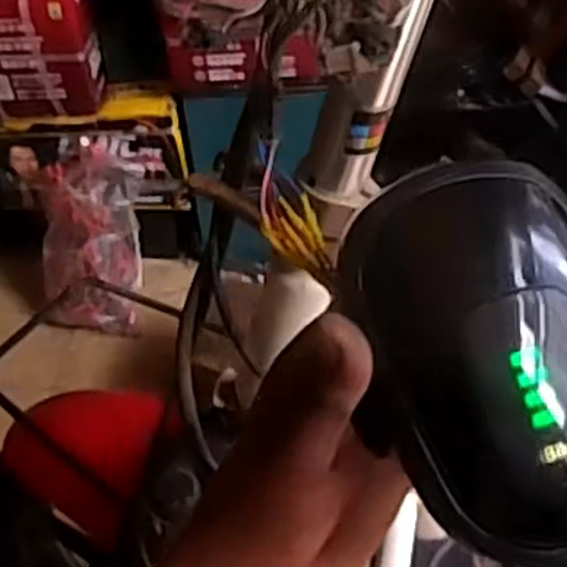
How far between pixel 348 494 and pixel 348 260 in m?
0.10

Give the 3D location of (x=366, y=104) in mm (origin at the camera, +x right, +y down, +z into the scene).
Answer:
(40, -88, 431)

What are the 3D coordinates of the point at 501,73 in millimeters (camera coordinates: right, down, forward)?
(334, -320, 1336)

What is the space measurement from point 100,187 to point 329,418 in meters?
1.09

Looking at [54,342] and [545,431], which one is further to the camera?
[54,342]

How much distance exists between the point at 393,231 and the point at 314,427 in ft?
0.25

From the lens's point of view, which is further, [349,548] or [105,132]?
[105,132]

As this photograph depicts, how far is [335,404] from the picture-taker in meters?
0.31

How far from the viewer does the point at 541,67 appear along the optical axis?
1324 millimetres

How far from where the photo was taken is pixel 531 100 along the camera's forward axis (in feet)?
4.36

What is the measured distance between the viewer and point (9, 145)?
54.66 inches

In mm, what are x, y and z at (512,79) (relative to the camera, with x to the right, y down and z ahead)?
(346, -308, 1325)

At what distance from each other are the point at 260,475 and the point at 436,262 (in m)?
0.10

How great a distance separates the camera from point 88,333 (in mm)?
1417

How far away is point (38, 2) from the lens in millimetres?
1185

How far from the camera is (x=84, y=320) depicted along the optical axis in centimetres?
139.9

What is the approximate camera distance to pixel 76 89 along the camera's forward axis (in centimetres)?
128.6

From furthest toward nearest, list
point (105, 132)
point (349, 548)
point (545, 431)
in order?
1. point (105, 132)
2. point (349, 548)
3. point (545, 431)

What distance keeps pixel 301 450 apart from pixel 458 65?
3.781ft

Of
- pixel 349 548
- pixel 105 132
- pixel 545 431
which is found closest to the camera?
pixel 545 431

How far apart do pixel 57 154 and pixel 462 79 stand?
0.64m

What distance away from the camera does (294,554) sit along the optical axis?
1.152ft
